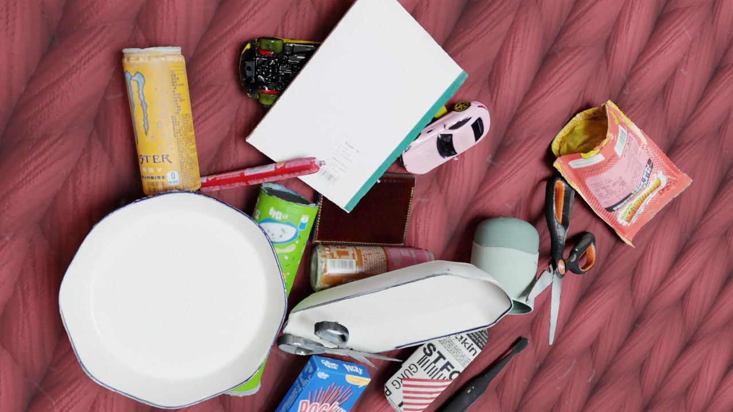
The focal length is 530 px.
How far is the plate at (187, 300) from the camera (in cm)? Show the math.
Edge pixels: (58, 300), (287, 300)
Actual size parallel to the image plane ≈ 22.5 cm
Apparent size = 287 − 58 = 229 px
Depth = focal length × actual size ÷ apparent size = 530 × 22.5 ÷ 229 = 52.1 cm
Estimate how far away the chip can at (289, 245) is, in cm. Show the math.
Edge pixels: (292, 189), (234, 396)
Actual size parallel to the image plane ≈ 24.5 cm
Apparent size = √((292 − 234)² + (396 − 189)²) = 215 px
Depth = focal length × actual size ÷ apparent size = 530 × 24.5 ÷ 215 = 60.4 cm
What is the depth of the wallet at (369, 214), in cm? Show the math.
Edge pixels: (317, 210), (410, 210)
Actual size parallel to the image plane ≈ 11.3 cm
Apparent size = 410 − 317 = 93 px
Depth = focal length × actual size ÷ apparent size = 530 × 11.3 ÷ 93 = 64.4 cm
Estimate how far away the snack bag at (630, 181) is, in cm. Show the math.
Edge pixels: (567, 122), (659, 211)
Actual size parallel to the image plane ≈ 17.4 cm
Apparent size = √((659 − 567)² + (211 − 122)²) = 128 px
Depth = focal length × actual size ÷ apparent size = 530 × 17.4 ÷ 128 = 72.0 cm
